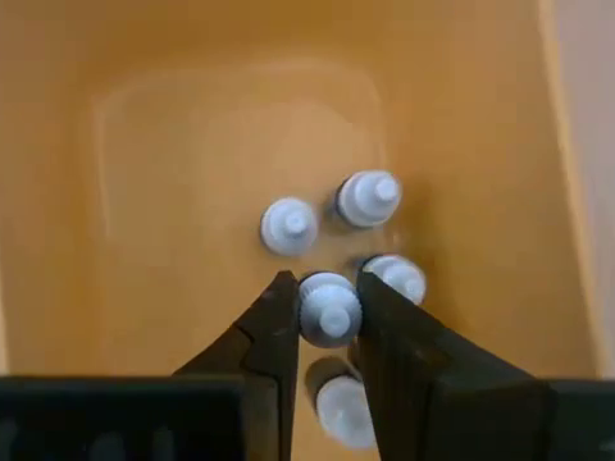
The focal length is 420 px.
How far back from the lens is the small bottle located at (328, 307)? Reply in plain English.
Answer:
I'd estimate 9.2 centimetres.
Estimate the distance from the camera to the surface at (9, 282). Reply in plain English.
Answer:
I'd say 9.7 centimetres.
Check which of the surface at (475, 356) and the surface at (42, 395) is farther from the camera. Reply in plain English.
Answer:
the surface at (475, 356)
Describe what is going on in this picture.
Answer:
A dark two-fingered gripper is holding a small object with a pale, stepped round top. Below it, several similar objects stand or lie in a shallow orange-brown container. The picture is somewhat blurry, and a greyish surface shows at the right edge.
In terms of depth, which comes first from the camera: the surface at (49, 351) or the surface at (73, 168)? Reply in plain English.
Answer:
Pretty sure it's the surface at (49, 351).
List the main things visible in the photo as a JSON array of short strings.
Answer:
["dark two-fingered gripper", "small objects with pale round tops", "orange-brown container", "greyish surface"]
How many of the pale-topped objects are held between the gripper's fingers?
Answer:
One pale-topped object is held between the fingers.
